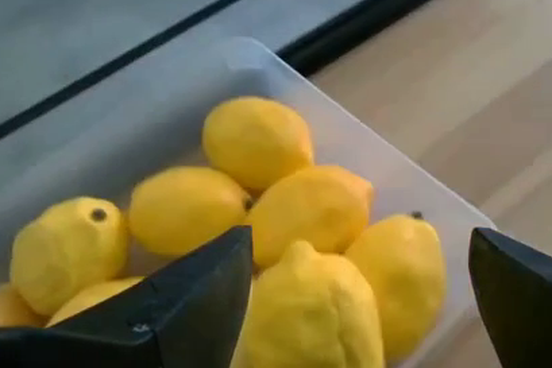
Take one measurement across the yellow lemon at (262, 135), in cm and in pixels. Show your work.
Actual size: about 5.4 cm
Endpoints: (211, 162), (300, 116)
Size in the image = sqrt((300 - 211)^2 + (162 - 116)^2) = 100 px
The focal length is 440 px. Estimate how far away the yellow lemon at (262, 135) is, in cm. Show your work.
Distance from the camera = focal length * actual size / size in the image = 440 * 5.4 / 100 = 23.8 cm
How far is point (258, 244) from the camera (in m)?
0.205
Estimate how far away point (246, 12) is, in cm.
169.4
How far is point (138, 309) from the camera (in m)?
0.067
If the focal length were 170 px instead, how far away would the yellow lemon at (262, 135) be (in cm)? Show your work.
Distance from the camera = focal length * actual size / size in the image = 170 * 5.4 / 100 = 9.2 cm
